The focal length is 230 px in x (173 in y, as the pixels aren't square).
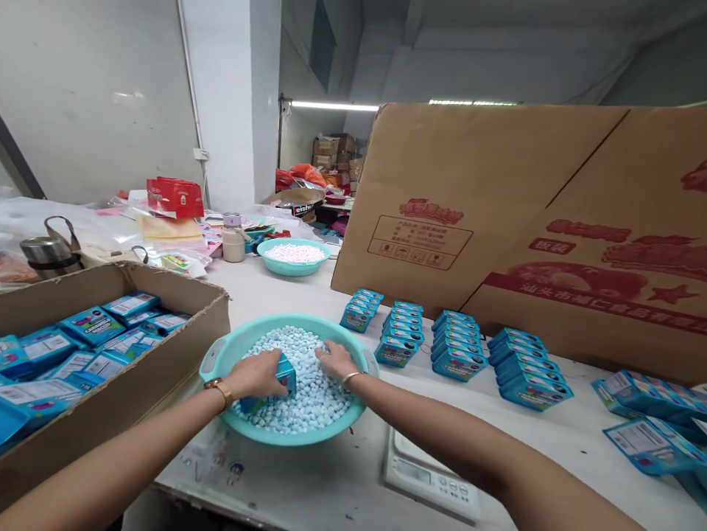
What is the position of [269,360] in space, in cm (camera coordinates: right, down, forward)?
(-14.6, 21.9, 38.0)

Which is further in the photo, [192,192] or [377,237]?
[192,192]

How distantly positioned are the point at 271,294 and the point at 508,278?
2.884 ft

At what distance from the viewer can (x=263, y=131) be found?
1.448 meters

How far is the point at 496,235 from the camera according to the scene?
2.073 feet

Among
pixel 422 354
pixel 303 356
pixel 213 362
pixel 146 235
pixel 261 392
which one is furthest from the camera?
pixel 146 235

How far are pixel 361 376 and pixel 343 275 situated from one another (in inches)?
19.17

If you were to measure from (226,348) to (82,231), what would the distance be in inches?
27.38

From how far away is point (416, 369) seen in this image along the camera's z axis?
0.614 m

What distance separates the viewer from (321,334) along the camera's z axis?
22.11 inches

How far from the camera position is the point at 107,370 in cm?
30.6

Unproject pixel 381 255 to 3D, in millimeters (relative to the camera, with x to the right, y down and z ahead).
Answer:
(82, -40, 737)

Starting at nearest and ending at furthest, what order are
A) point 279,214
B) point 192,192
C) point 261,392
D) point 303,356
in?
point 261,392
point 303,356
point 192,192
point 279,214

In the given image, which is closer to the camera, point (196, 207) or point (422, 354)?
point (422, 354)

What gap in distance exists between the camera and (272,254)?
0.976 meters

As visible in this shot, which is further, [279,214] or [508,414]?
[279,214]

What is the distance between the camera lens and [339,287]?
861 mm

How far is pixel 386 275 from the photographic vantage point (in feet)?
2.533

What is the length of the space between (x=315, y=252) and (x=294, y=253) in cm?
9.9

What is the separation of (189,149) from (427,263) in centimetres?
175.6

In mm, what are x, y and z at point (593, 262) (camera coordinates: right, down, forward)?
(531, -7, 621)

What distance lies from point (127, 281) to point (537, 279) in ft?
3.498

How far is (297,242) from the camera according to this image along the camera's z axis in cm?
108.5
